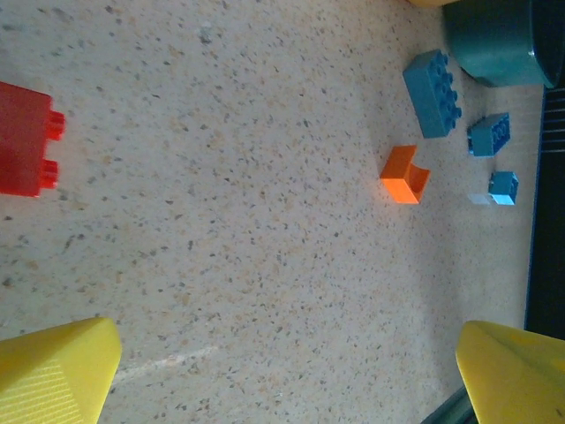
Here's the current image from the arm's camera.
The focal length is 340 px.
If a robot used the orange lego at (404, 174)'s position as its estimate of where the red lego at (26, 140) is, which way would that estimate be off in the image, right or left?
Right.
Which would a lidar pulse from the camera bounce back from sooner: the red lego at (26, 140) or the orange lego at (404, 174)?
The red lego.
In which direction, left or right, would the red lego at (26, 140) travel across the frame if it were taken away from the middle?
Left.
